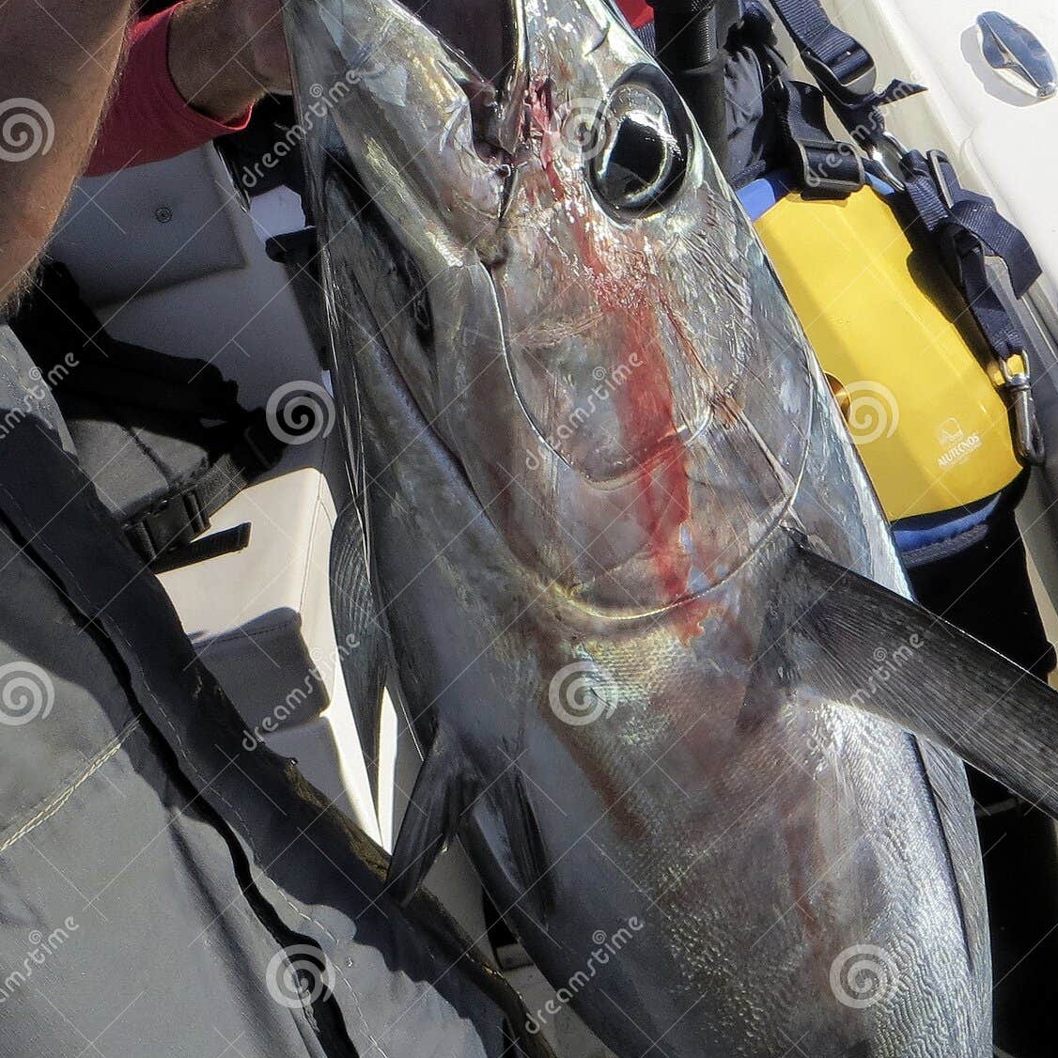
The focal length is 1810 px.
Input: nearer the camera? the tuna fish or the metal clip at 1023,416
Output: the tuna fish
Input: The black nylon strap at 968,270 — depth (centimetres)? A rough figure will do.
Output: Close to 114cm.
